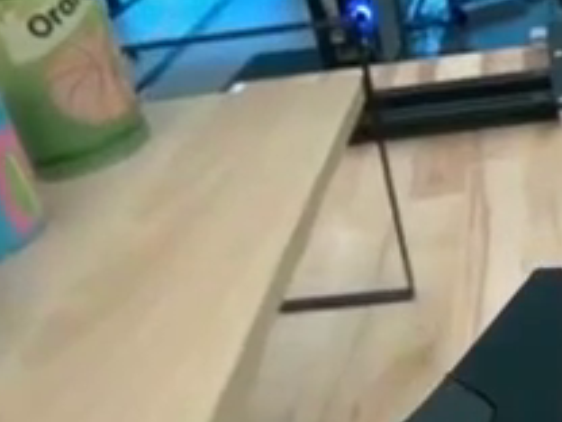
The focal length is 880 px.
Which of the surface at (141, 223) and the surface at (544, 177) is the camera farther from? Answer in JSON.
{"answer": "surface at (544, 177)"}

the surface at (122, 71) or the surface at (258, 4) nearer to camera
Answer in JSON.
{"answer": "surface at (122, 71)"}

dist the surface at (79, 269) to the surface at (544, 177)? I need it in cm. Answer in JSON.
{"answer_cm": 38.3}

